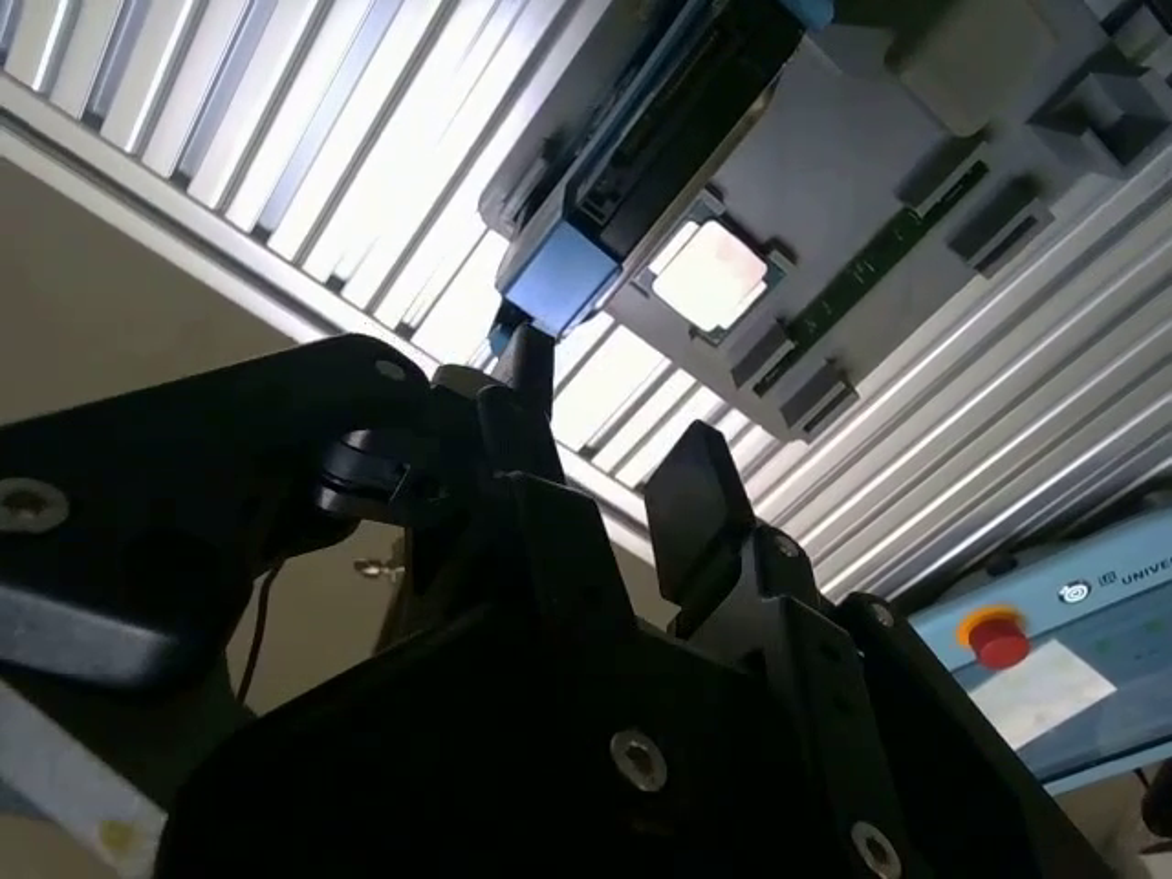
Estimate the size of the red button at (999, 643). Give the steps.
Actual span ≈ 2.7 cm
Edges: (987, 619), (1010, 665)
Apparent span = sqrt((1010 - 987)^2 + (665 - 619)^2) = 51 px
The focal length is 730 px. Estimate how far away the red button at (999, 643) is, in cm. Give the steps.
Depth = focal length * actual span / apparent span = 730 * 2.7 / 51 = 38.6 cm
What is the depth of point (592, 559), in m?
0.087
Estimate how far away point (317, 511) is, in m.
0.098
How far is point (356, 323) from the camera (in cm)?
36.6
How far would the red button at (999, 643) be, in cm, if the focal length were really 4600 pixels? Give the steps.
Depth = focal length * actual span / apparent span = 4600 * 2.7 / 51 = 243.5 cm
